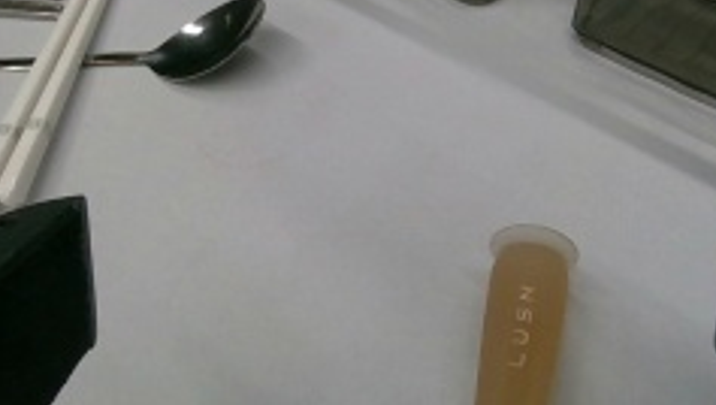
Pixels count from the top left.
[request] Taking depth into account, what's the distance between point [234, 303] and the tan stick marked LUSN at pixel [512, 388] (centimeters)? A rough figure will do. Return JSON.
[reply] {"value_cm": 7}
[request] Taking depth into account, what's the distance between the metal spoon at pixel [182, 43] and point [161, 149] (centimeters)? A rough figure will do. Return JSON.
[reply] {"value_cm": 4}
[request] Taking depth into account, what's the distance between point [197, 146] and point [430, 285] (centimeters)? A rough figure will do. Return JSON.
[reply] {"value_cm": 9}
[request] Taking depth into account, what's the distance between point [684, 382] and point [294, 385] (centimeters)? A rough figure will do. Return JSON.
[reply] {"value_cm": 9}
